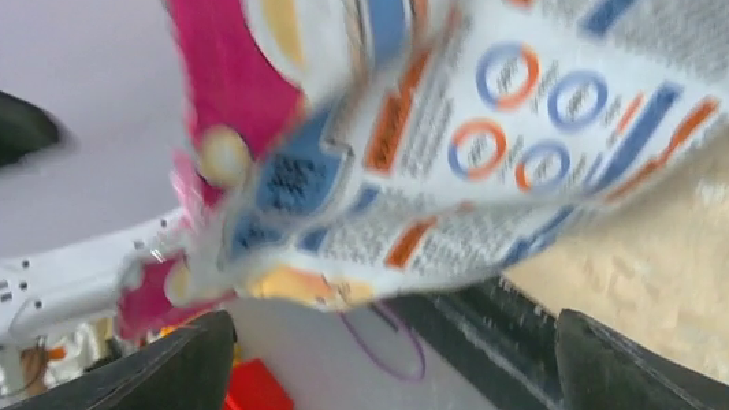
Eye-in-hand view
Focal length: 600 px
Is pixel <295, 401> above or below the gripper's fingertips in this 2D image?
Pixel <295, 401> appears below the gripper's fingertips in the 2D image.
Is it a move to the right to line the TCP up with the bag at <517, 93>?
Yes.
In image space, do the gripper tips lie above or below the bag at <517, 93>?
In the picture, the gripper tips are below the bag at <517, 93>.
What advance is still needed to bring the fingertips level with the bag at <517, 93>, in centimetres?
Along where the gripper points, the separation between its tips and the bag at <517, 93> is 11.7 centimeters.
